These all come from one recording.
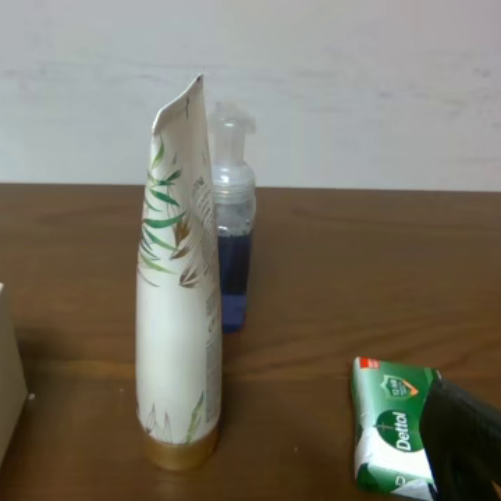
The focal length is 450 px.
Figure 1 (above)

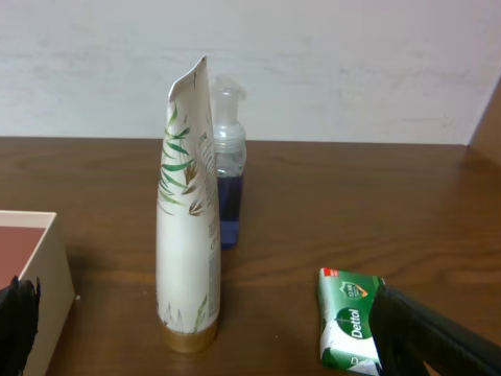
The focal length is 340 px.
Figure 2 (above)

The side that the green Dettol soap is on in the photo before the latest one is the right.
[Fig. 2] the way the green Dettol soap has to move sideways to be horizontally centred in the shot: left.
